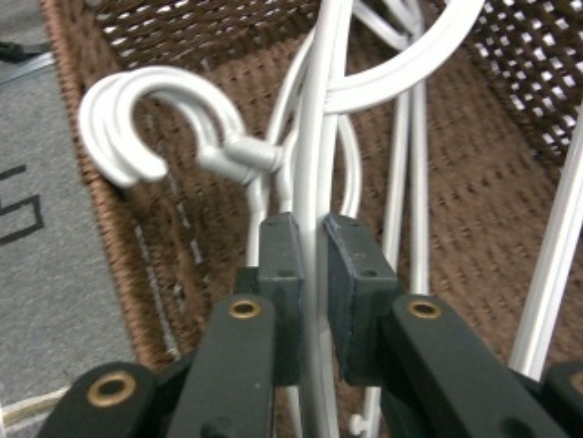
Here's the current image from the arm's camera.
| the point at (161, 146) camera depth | 283mm |
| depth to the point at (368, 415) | 223mm |
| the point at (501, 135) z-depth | 272mm |
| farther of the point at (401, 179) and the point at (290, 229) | The point at (401, 179) |
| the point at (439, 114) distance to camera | 280mm |
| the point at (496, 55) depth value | 270mm |
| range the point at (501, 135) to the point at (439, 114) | 43mm |
